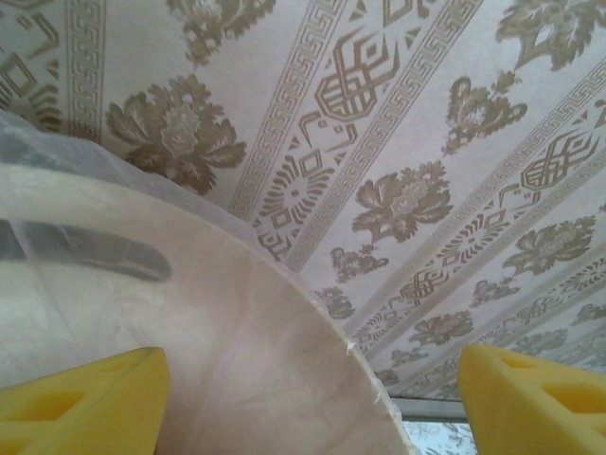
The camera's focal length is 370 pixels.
(1) Does the spot at [535, 95] fall at a range of less than 40 centimetres from the camera?
(a) Yes
(b) No
Solution: a
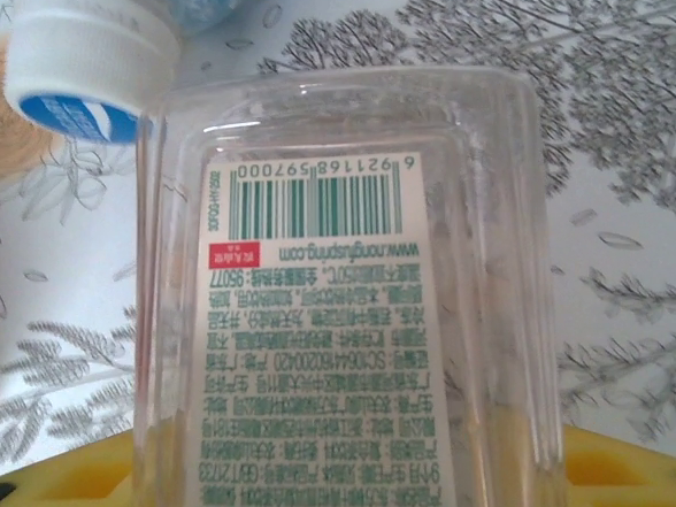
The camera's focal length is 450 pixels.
(2) Does the spot at [18, 394] fall at a range of less than 5.3 centimetres from the camera?
(a) Yes
(b) No
Solution: b
